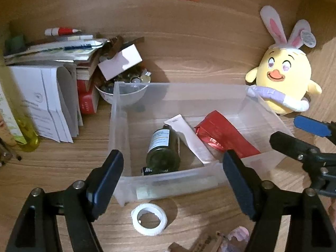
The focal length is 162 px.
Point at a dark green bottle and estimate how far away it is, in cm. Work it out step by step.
Position in the image: (163, 148)
Edges: (148, 148), (179, 157)
Span in the image = √((179 − 148)² + (157 − 148)²) = 32 px
Physical span ≈ 3.9 cm
Depth = focal length × physical span / span in the image = 162 × 3.9 / 32 = 19.7 cm
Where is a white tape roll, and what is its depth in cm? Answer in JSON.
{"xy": [149, 219], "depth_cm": 16.1}
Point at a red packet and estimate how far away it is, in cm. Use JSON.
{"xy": [223, 134], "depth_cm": 26.1}
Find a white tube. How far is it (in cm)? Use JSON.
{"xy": [189, 134], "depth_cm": 26.2}
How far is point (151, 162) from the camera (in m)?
0.184
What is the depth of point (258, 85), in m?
0.376
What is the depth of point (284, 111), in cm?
32.7
